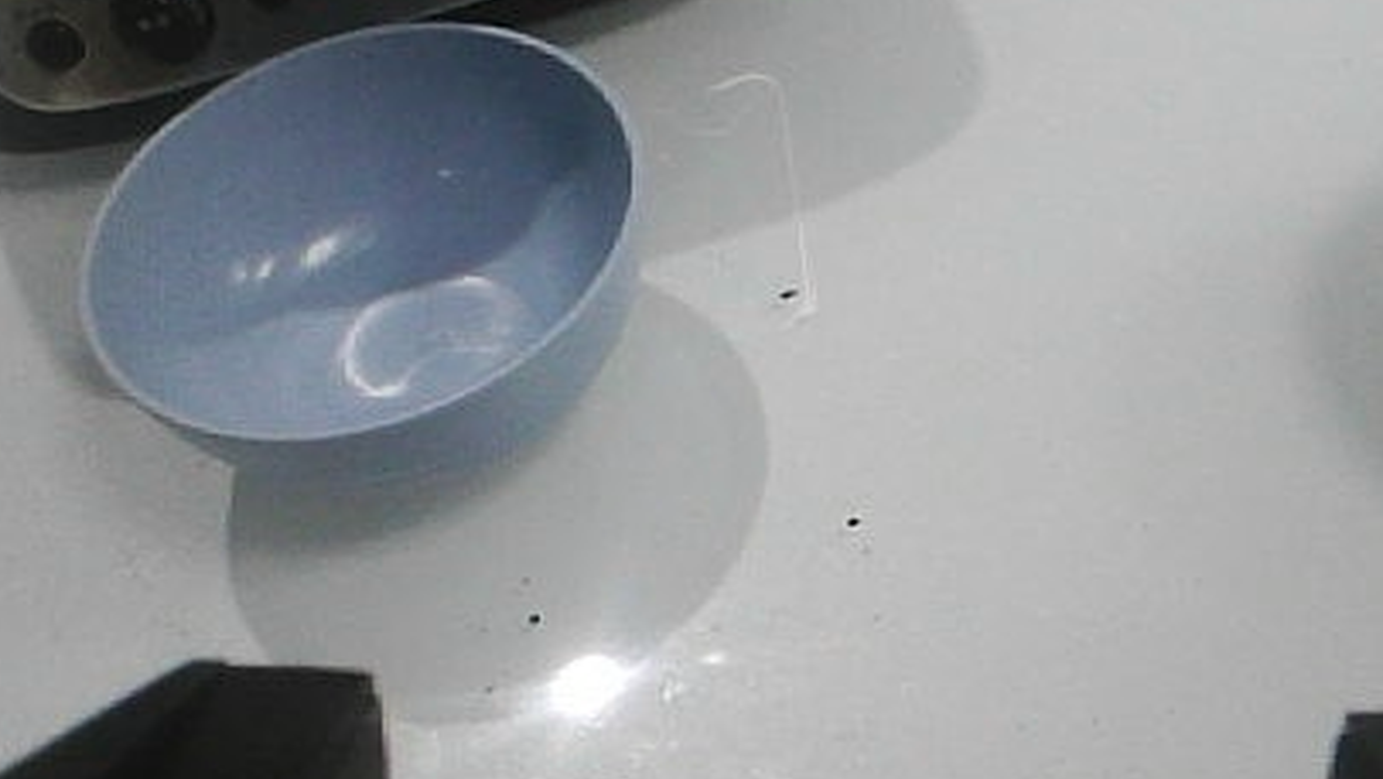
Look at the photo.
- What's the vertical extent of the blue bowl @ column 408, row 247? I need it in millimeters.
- 59 millimetres
